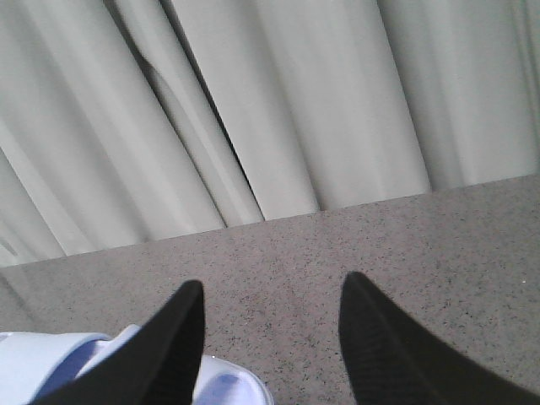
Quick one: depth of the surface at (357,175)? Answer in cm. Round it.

about 63 centimeters

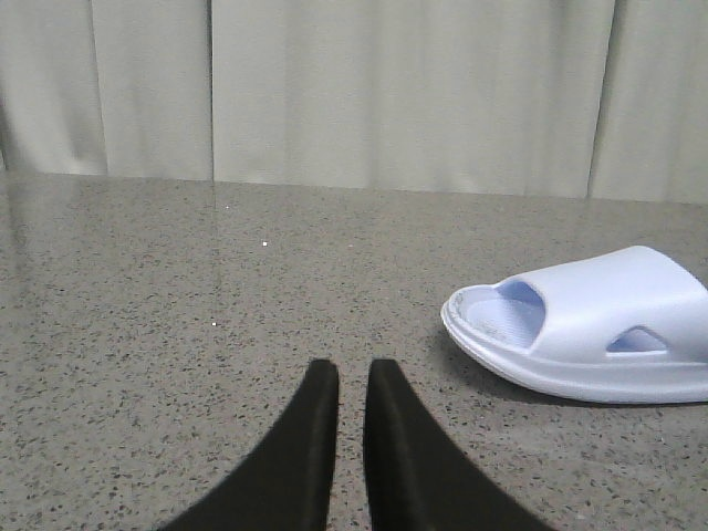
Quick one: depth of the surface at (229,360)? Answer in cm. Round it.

about 30 centimeters

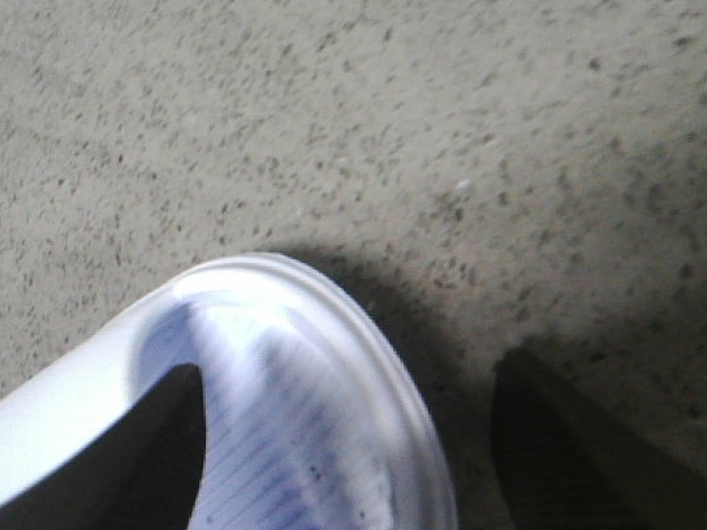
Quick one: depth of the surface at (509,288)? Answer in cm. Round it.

about 14 centimeters

